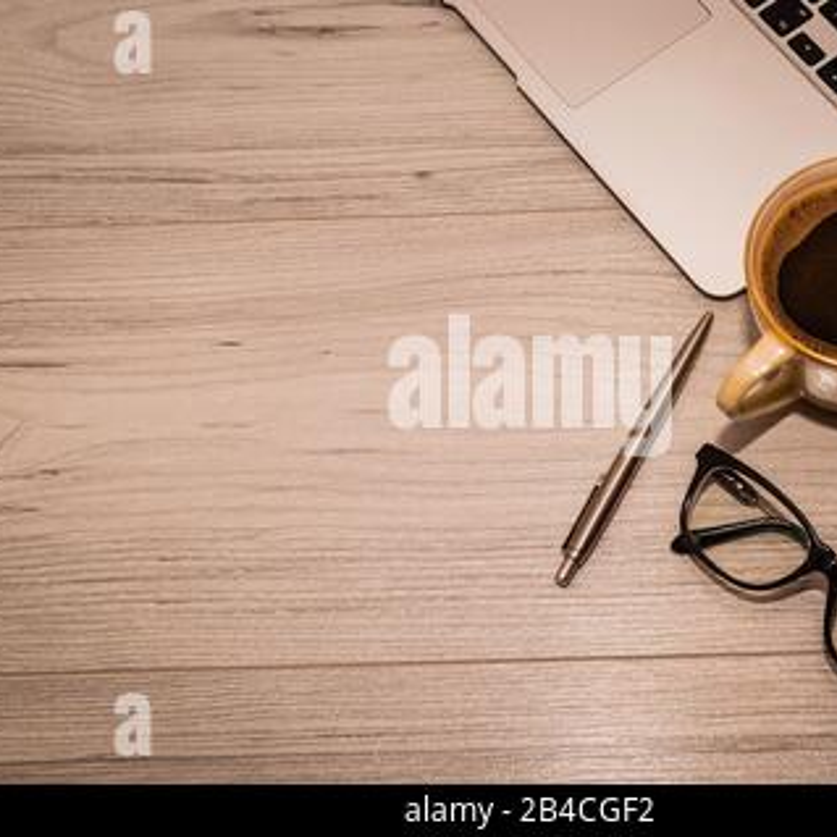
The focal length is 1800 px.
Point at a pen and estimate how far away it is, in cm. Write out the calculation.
Pixel: (628, 460)
Edge pixels: (557, 583), (709, 313)
Size in the image = √((709 − 557)² + (583 − 313)²) = 310 px
Real size ≈ 12.3 cm
Distance = focal length × real size ÷ size in the image = 1800 × 12.3 ÷ 310 = 71.4 cm
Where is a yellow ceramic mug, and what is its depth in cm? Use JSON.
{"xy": [817, 363], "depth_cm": 66.6}
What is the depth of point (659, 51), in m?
0.766
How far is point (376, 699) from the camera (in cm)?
70.8
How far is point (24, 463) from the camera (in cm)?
74.1
